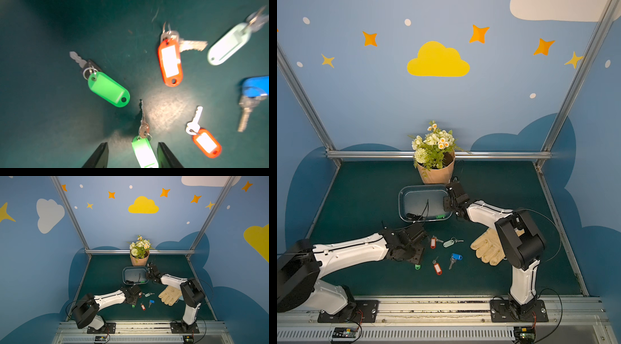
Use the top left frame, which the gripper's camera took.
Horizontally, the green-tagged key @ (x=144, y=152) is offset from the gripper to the right.
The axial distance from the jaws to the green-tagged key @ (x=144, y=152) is 0.7 centimeters.
